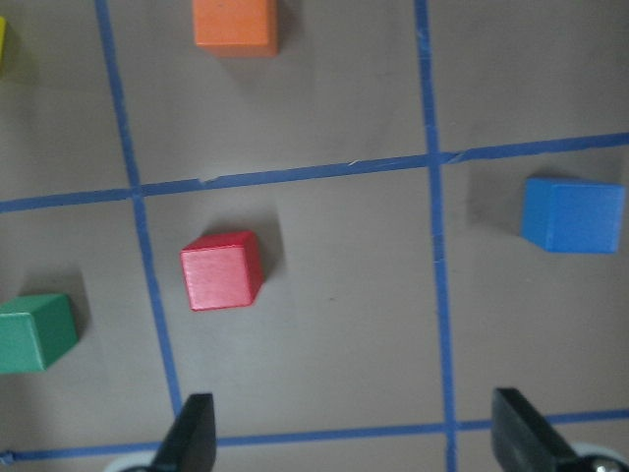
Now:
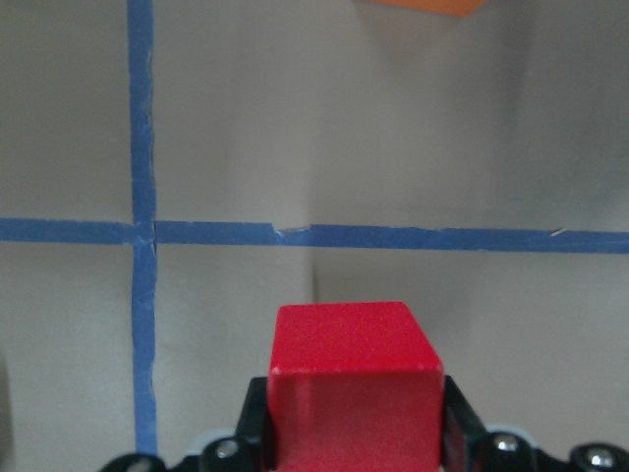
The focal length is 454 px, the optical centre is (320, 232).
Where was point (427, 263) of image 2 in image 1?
[283, 189]
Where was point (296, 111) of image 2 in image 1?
[200, 118]
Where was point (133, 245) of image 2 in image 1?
[132, 198]
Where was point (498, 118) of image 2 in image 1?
[306, 105]
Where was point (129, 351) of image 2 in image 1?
[139, 255]
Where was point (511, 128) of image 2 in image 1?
[314, 110]
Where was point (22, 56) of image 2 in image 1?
[64, 112]
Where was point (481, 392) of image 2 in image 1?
[328, 258]
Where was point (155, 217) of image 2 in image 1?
[141, 183]
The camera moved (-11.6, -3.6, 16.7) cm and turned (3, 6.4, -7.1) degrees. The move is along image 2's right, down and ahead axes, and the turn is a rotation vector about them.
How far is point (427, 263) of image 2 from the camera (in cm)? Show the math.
In image 1: (283, 189)
Lens distortion: small
Corrected for the turn = (283, 189) rotated by (-3, -6.4, 7.1) degrees = (236, 205)
Shift in x = 236 - 427 = -191 px
Pixels from centre = 236 - 320 = -84 px
Depth = (focal length * move right - pixels from centre * move ahead) / shift = (454 * (-11.6) - (-84) * 16.7) / (-191) = (-5266.4 - (-1402.8)) / (-191) = -3863.6 / (-191) = 20.2 cm
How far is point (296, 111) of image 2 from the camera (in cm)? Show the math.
In image 1: (200, 118)
Lens distortion: small
Corrected for the turn = (200, 118) rotated by (-3, -6.4, 7.1) degrees = (160, 122)
Shift in x = 160 - 296 = -136 px
Pixels from centre = 160 - 320 = -160 px
Depth = (focal length * move right - pixels from centre * move ahead) / shift = (454 * (-11.6) - (-160) * 16.7) / (-136) = (-5266.4 - (-2672)) / (-136) = -2594.4 / (-136) = 19.1 cm
